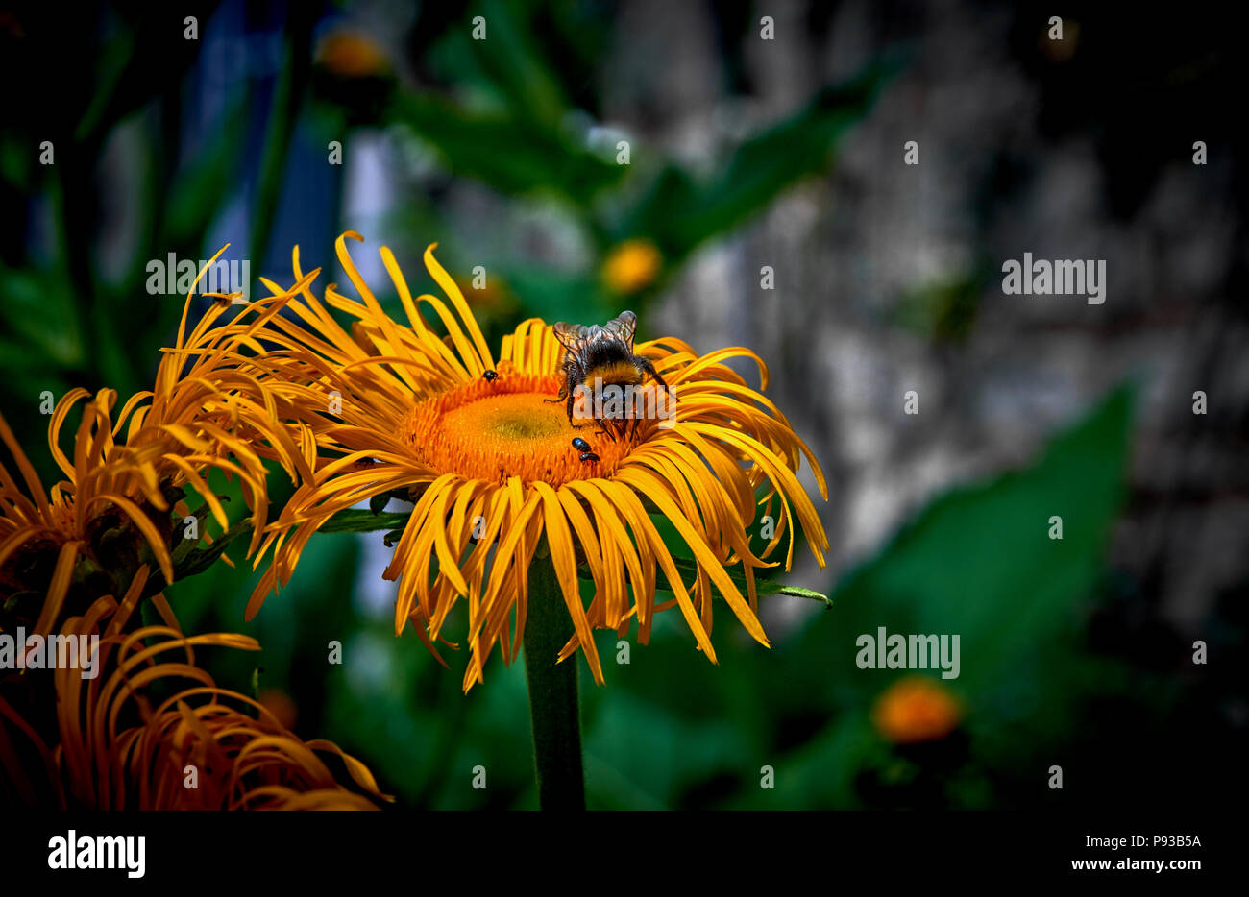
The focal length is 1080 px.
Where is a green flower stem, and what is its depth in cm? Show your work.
Pixel: (552, 692)
Edge pixels: (540, 547), (562, 807)
Size in the image = √((562 − 540)² + (807 − 547)²) = 261 px
True size ≈ 3.5 cm
Depth = focal length × true size / size in the image = 1080 × 3.5 / 261 = 14.5 cm
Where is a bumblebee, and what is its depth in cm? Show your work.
Pixel: (600, 357)
Edge pixels: (560, 365), (648, 358)
Size in the image = √((648 − 560)² + (365 − 358)²) = 88 px
True size ≈ 1.3 cm
Depth = focal length × true size / size in the image = 1080 × 1.3 / 88 = 16.0 cm
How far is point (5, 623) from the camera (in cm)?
13.8
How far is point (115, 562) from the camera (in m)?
0.138
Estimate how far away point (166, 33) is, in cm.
18.9
